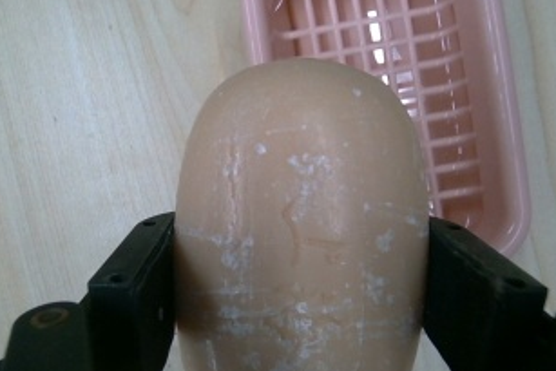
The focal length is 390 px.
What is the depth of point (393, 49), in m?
0.143
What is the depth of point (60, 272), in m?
0.169
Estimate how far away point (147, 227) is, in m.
0.087
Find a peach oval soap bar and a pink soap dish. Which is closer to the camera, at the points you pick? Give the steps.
Peach oval soap bar: at (301, 221), depth ≈ 7.1 cm
Pink soap dish: at (424, 40), depth ≈ 14.0 cm
Comparison: 7.1 < 14.0
Closer to the camera: peach oval soap bar
